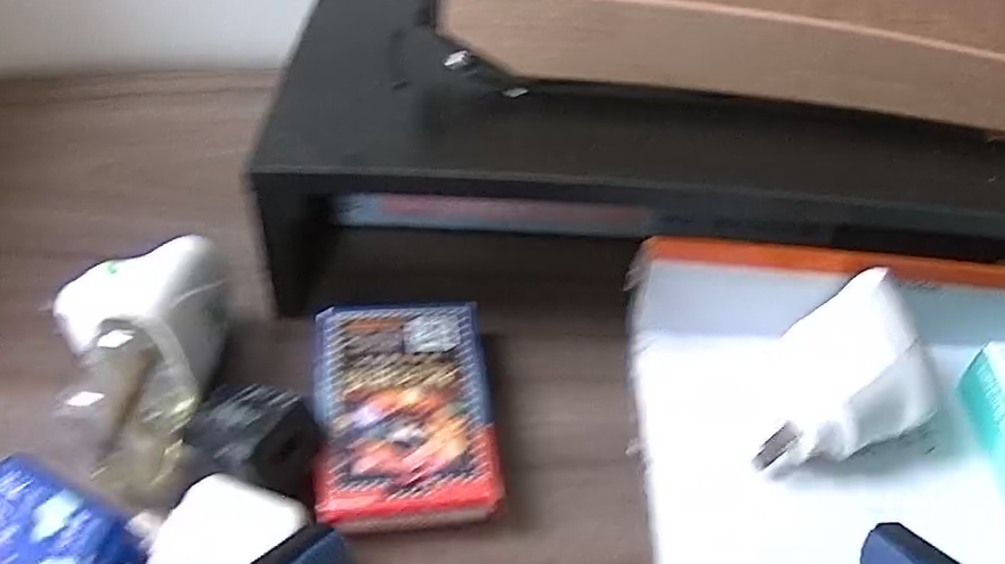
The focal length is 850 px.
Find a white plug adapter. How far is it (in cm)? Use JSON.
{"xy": [868, 375], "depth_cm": 29.0}
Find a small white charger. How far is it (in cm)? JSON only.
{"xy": [224, 531], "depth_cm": 23.6}
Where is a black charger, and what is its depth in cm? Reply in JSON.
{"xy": [258, 446], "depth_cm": 24.8}
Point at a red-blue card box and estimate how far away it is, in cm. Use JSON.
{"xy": [406, 428], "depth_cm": 28.2}
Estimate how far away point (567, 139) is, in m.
0.31
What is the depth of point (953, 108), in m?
0.35
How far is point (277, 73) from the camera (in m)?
0.46
